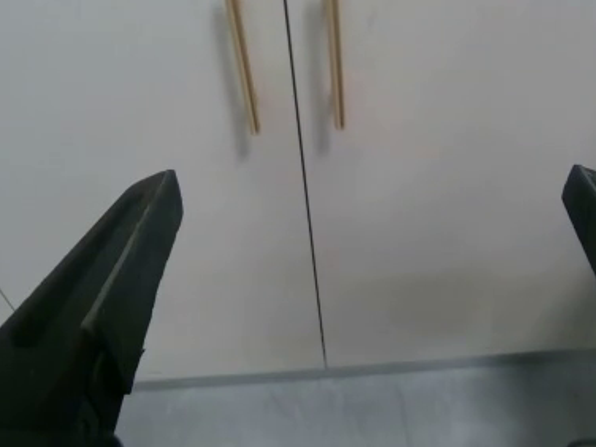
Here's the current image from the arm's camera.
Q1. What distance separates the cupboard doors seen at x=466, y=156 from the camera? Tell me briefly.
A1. The camera is 576 mm from the cupboard doors seen at x=466, y=156.

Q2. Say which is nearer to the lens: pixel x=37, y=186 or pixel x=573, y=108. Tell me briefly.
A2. That's pixel x=573, y=108.

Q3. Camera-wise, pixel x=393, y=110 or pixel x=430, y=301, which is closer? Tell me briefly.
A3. Pixel x=393, y=110 is closer.

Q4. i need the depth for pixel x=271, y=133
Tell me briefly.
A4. It's roughly 566 mm from the lens.

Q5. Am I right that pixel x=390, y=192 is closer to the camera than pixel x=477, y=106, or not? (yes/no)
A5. no

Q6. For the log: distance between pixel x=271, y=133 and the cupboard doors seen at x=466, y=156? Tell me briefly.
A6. roughly 222 mm

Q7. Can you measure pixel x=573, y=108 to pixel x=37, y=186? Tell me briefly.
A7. Best guess: 610 mm.

